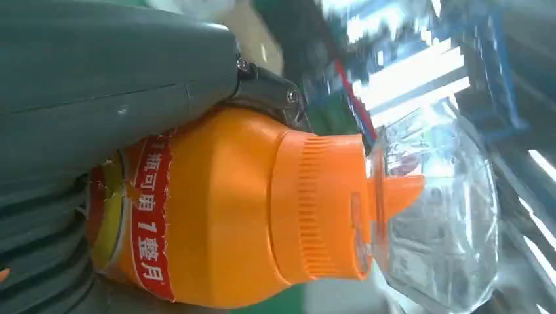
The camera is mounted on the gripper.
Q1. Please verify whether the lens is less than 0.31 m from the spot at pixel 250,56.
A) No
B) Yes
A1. A

